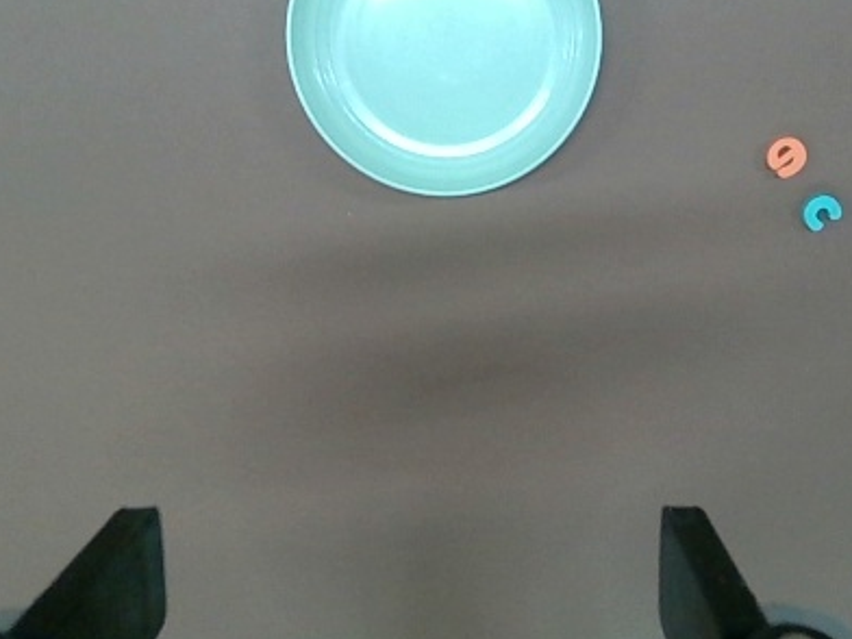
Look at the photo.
tool tip to the plate located at (444, 11), distance please
A: 0.108 m
B: 0.421 m
C: 0.213 m
=> B
